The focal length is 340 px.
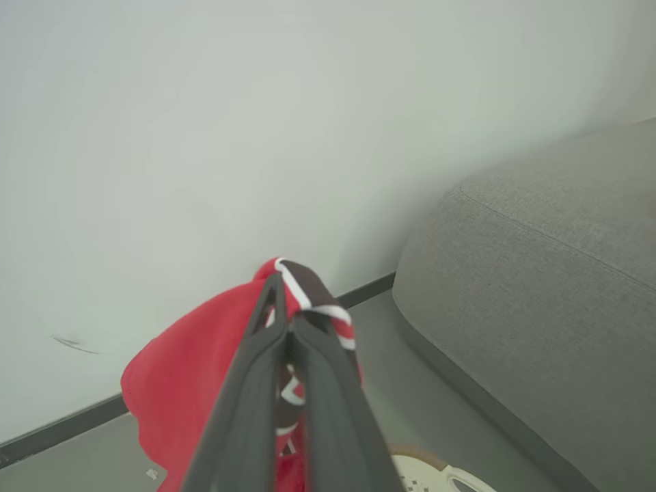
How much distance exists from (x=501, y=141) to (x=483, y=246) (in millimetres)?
382

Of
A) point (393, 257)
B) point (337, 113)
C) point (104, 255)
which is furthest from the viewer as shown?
point (393, 257)

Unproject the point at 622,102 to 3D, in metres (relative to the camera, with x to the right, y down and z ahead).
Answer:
(0.822, -0.402, 0.959)

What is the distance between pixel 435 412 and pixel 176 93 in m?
0.576

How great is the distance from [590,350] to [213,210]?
1.410 feet

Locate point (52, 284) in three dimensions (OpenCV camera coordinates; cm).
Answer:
(-29.6, 4.2, 32.7)

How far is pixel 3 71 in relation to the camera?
8.67 inches

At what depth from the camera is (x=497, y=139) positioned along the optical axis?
679 mm

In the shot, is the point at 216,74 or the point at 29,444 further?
the point at 29,444

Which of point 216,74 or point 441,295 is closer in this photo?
point 216,74

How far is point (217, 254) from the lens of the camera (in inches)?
17.14

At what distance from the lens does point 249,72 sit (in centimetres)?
33.5

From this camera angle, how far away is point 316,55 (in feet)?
1.212

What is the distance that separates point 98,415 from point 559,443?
60.4cm

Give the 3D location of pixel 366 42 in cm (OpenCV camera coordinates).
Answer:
(4.7, -24.5, 39.8)

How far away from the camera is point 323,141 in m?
0.439

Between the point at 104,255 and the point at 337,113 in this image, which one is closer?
the point at 104,255

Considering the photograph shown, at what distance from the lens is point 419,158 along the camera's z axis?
0.575 m

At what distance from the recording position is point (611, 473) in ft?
1.187

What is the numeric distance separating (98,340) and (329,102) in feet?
1.381

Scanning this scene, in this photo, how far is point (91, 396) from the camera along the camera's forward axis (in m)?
0.438

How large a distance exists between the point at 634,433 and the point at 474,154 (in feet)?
1.605

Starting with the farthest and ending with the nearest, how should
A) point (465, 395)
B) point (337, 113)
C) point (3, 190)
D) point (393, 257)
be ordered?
point (393, 257)
point (465, 395)
point (337, 113)
point (3, 190)
